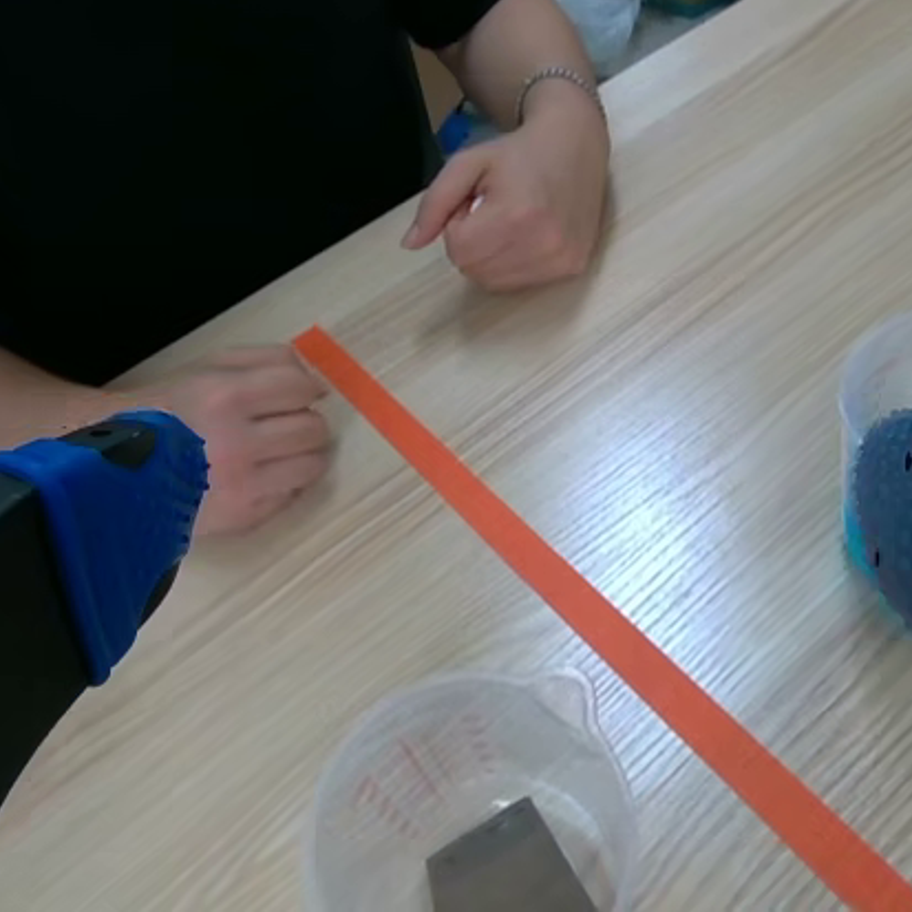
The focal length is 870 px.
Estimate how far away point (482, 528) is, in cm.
40.9
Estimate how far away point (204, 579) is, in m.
0.424
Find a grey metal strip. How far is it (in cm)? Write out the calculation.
Position in the image: (513, 871)
Edges: (427, 860), (566, 860)
Apparent span = 566 - 427 = 139 px
Physical span ~ 4.9 cm
Depth = focal length * physical span / apparent span = 870 * 4.9 / 139 = 30.7 cm
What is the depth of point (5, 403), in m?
0.460
